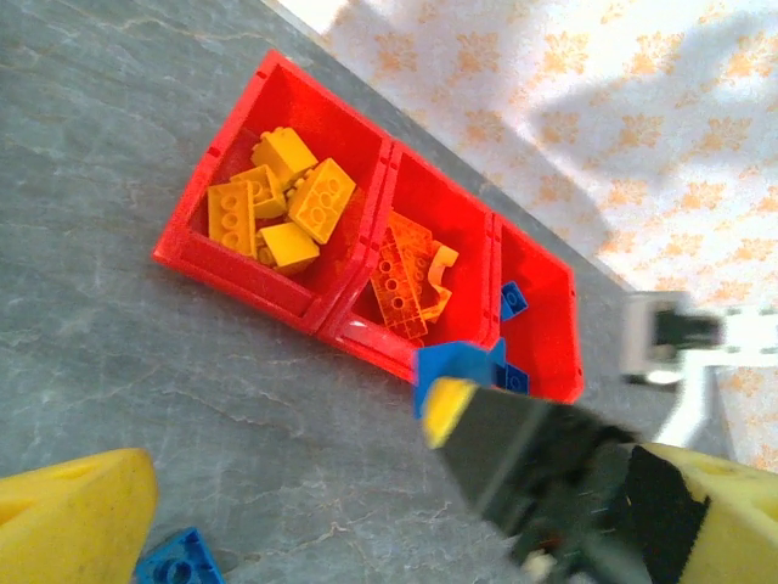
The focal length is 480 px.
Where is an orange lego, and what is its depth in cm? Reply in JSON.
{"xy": [320, 195], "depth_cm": 36.5}
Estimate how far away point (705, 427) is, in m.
0.736
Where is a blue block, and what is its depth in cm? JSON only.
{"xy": [182, 560], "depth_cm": 24.7}
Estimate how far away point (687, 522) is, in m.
0.075
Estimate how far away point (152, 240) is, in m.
0.330
